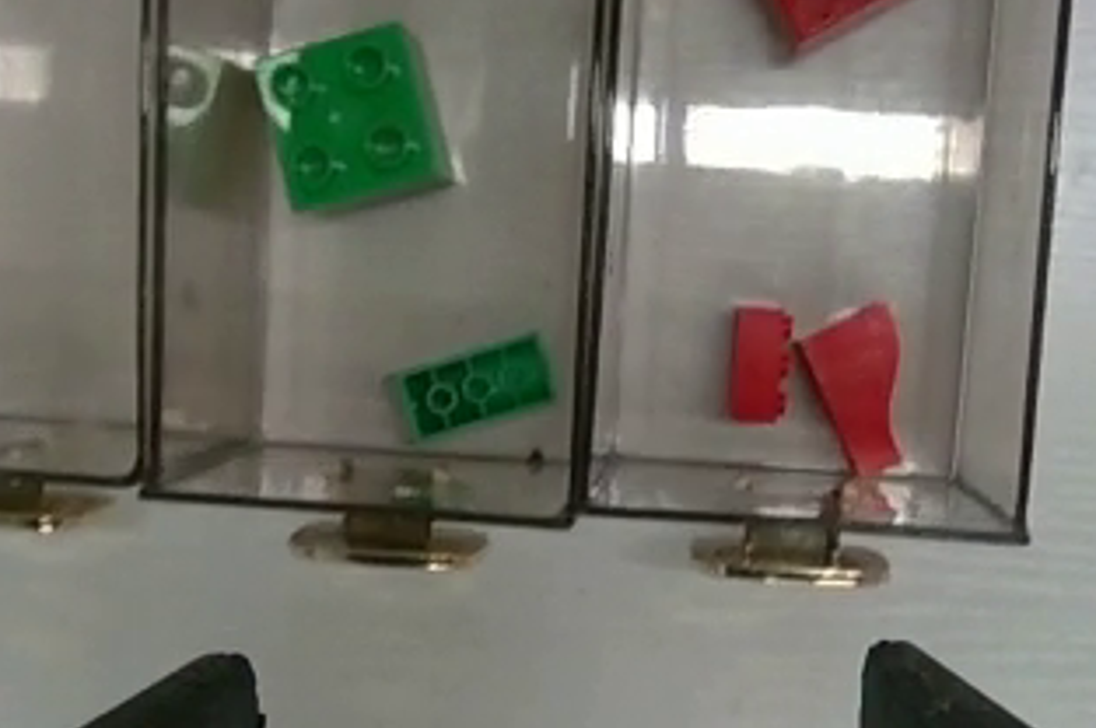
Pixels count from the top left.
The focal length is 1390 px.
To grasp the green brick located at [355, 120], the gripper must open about 3.4 centimetres.
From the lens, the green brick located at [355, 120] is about 27.9 centimetres away.
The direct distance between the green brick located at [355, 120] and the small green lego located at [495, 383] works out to 6.0 centimetres.
